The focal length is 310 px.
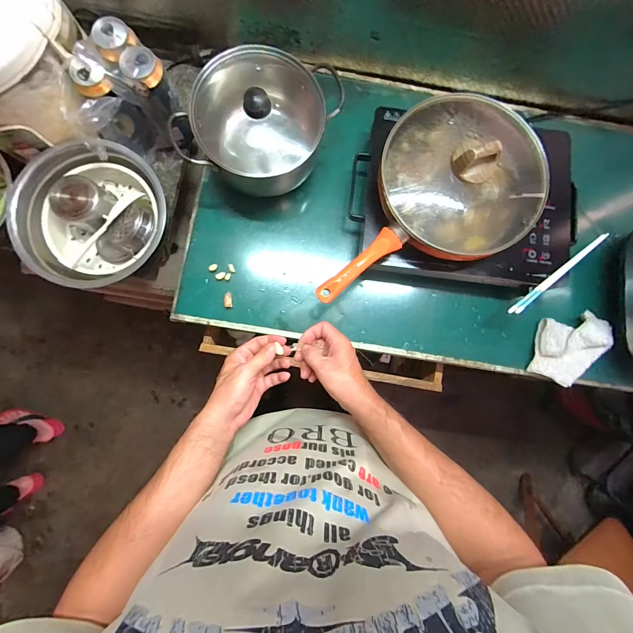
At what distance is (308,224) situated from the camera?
63.1 centimetres

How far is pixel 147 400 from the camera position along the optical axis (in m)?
1.39

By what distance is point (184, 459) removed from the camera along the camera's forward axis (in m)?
0.37

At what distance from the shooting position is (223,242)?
60.1 centimetres

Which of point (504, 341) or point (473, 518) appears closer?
point (473, 518)

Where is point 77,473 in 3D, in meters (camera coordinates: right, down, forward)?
(-1.076, 0.704, 1.380)

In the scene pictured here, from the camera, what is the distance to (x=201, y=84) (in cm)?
50.7

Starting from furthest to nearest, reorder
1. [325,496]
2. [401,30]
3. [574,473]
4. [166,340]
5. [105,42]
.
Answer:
[574,473] → [166,340] → [401,30] → [105,42] → [325,496]

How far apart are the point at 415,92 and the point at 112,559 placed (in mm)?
954

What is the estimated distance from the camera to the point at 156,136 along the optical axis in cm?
62.0

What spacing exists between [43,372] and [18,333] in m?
0.20

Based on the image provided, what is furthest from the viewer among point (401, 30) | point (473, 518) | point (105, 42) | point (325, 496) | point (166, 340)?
point (166, 340)

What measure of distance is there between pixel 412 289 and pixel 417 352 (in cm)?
13.0

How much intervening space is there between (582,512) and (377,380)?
67.08 inches

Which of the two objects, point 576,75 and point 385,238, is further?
point 576,75

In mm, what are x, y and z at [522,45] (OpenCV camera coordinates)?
(393, -516, 584)

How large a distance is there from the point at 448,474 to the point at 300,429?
18.6cm

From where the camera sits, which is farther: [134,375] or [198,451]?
[134,375]

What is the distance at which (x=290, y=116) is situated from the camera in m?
0.55

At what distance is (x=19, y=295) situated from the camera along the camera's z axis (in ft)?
4.44

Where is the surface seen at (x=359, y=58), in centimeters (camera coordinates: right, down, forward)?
(9.2, -54.6, 65.1)

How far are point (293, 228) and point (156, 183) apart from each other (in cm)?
25.5

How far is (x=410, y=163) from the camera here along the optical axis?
0.56 meters
